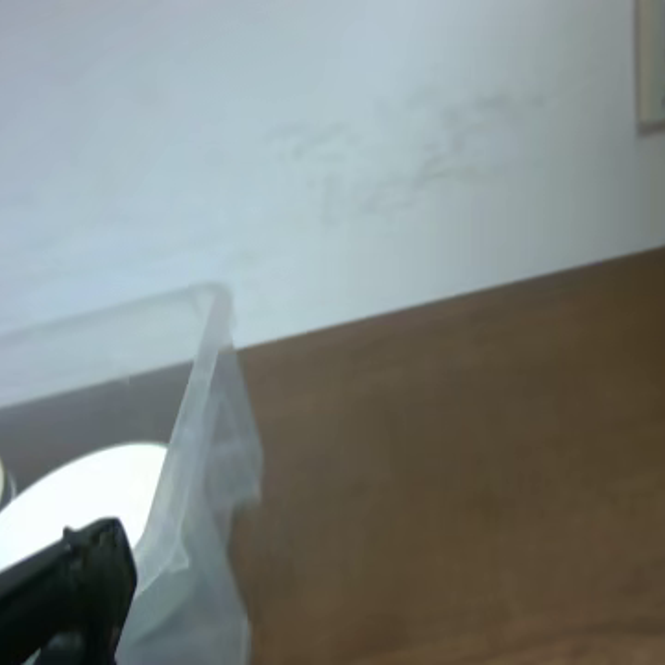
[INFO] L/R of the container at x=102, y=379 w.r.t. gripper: left
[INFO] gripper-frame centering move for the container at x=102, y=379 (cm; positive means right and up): -23.8, -14.7
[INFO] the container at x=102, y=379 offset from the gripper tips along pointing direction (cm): 31.5
